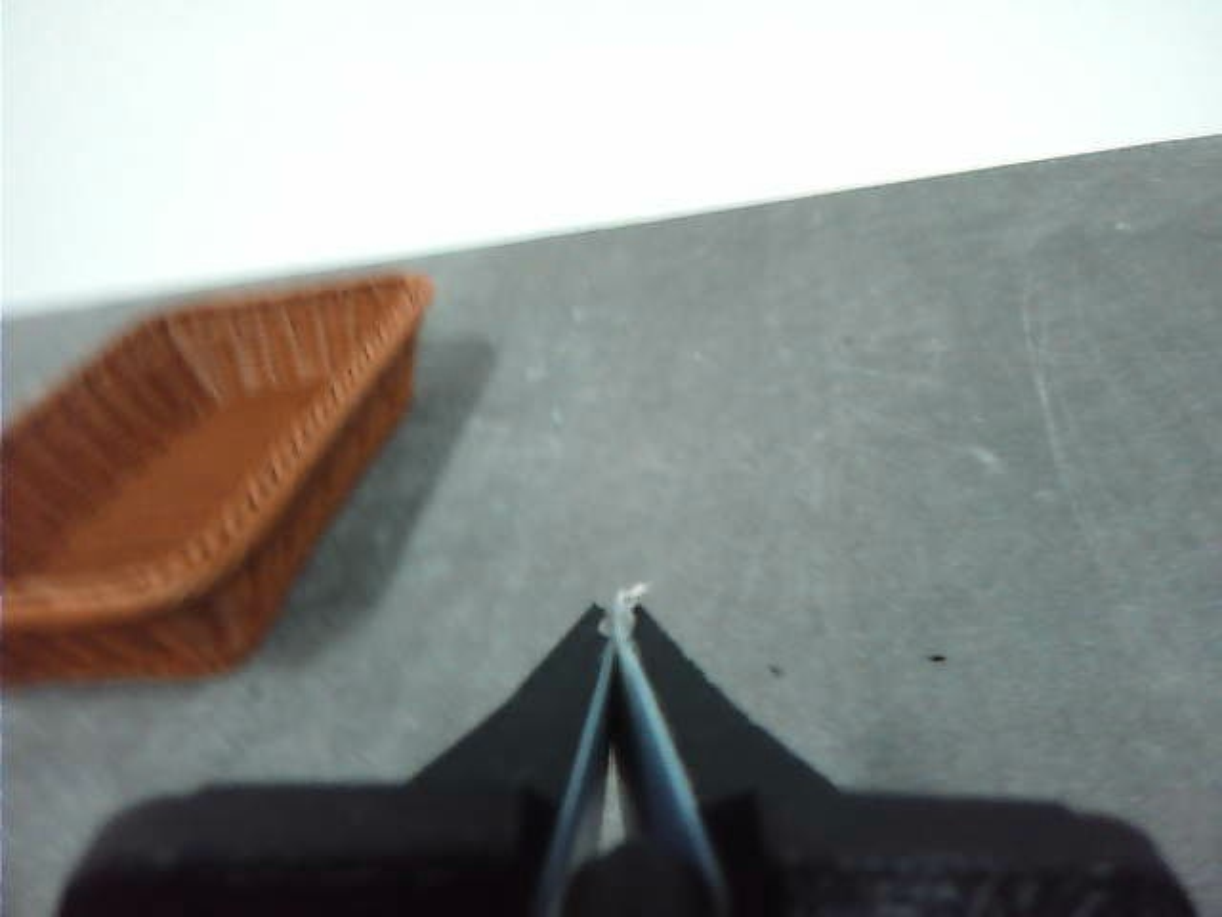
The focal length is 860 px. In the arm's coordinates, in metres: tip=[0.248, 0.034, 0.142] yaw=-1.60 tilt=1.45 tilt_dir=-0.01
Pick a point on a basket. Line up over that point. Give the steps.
Basket: at (201, 470)
Where the gripper would land: below the picture
Gap right in the picture ≈ -0.253 m
Gap up in the picture ≈ 0.308 m
Picture right, in the arm's axes = (cos(yaw), sin(yaw)) = (cos(-1.60), sin(-1.60)) = (-0.029, -1.000)
Picture up, in the arm's axes = (-sin(yaw), cos(yaw)) = (1.000, -0.029)
Move = gap right × picture right + gap up × picture up = -0.253 × (-0.029, -1.000) + 0.308 × (1.000, -0.029) = (0.315, 0.244) m
Goal = tip + move = (0.248, 0.034) + (0.315, 0.244) = (0.563, 0.278) m
Length of the move = √(0.315² + 0.244²) = 0.398 m
Already lined up (within 0.02 m)? 0.398 ≥ 0.02, so no
